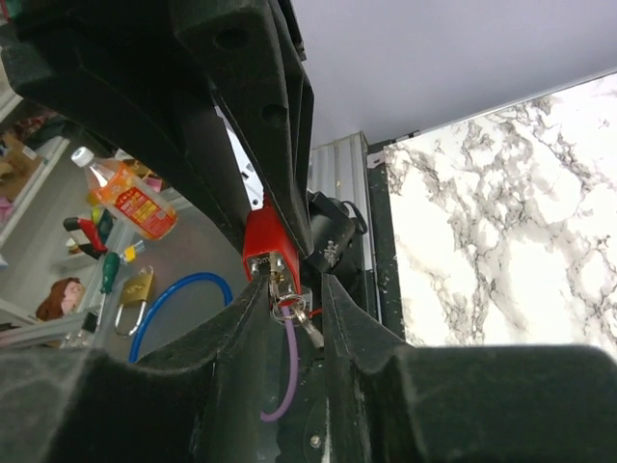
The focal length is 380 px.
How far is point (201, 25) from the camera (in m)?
0.085
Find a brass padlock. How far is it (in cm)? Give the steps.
Location: (138, 288)
Edges: (121, 336), (143, 272)
Apparent size = √((143 − 121)² + (336 − 272)²) = 68 px
Physical size ≈ 11.4 cm
Depth = focal length × physical size ÷ apparent size = 380 × 11.4 ÷ 68 = 63.7 cm
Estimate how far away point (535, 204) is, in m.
0.441
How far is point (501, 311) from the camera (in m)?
0.389
